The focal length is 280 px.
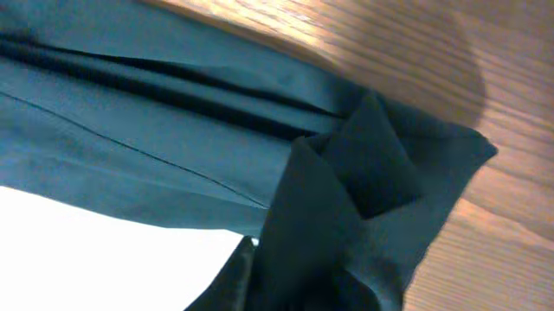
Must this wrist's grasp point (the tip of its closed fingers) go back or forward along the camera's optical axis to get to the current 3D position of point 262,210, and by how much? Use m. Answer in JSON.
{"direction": "forward", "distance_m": 0.111}

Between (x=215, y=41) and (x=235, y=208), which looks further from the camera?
(x=235, y=208)

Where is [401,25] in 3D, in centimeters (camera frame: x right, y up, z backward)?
(7.9, 8.0, -17.4)

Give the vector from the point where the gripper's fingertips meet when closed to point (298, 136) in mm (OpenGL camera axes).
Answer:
(16, 47, -96)

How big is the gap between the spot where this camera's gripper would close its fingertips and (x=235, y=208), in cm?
11.7

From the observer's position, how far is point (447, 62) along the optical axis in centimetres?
17.8

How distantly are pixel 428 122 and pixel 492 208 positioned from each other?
8.5cm

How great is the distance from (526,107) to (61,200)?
1.104ft

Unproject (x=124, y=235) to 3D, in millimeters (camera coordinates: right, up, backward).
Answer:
(-119, -64, -221)

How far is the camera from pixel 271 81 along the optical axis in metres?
0.183

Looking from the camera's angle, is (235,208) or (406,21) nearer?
(406,21)

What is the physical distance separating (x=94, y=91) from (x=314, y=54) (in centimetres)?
14.6

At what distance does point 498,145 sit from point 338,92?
0.116 m

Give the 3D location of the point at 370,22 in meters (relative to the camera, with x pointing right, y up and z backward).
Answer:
(0.060, 0.083, -0.174)

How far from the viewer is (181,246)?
221 millimetres

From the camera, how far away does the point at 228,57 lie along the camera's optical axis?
0.179 m

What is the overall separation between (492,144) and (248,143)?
0.545 feet

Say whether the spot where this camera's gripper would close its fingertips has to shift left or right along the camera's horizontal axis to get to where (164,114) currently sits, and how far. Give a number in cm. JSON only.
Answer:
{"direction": "left", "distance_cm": 7.3}

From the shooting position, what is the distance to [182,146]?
0.191 metres

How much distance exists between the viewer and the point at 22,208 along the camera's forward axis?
0.220 metres

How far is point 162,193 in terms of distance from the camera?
0.208 m

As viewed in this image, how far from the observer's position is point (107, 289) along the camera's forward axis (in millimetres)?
235

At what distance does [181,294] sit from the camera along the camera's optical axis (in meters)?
0.233

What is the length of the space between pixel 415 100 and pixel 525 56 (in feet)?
0.231
